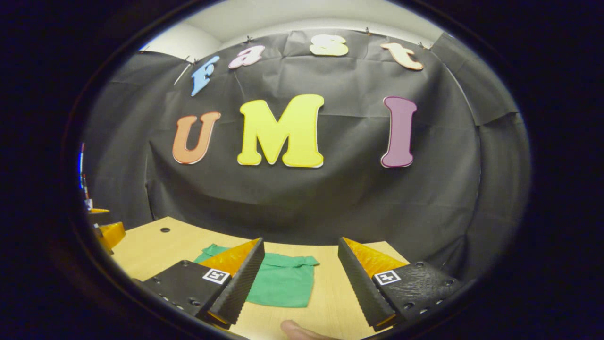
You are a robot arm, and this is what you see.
Query: i need the depth for the point at [279, 142]
Result: 0.539 meters
Query: please estimate depth for the point at [296, 221]
Result: 0.570 meters
Query: What distance is there between the point at [296, 221] and the point at [279, 142]?
Result: 0.347 meters
